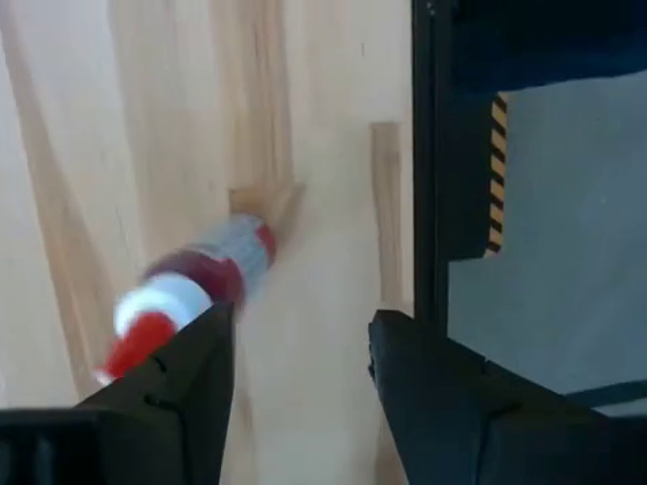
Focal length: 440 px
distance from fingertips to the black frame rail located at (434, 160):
6 inches
